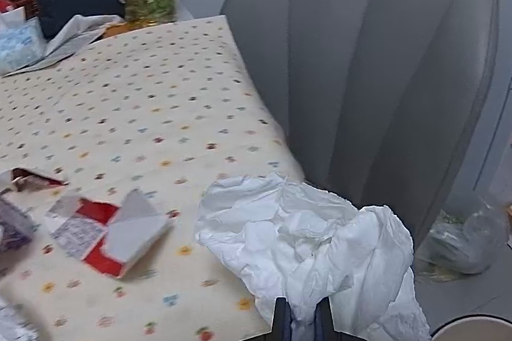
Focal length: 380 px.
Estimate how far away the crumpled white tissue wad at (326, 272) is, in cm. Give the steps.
True span ≈ 5.9 cm
Edges: (247, 289), (413, 255)
Span in the image = sqrt((413 - 247)^2 + (289 - 255)^2) = 169 px
Distance from the camera = focal length * true span / span in the image = 380 * 5.9 / 169 = 13.3 cm
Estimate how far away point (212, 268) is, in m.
0.20
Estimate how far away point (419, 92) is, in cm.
46.6
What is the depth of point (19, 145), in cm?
28.5
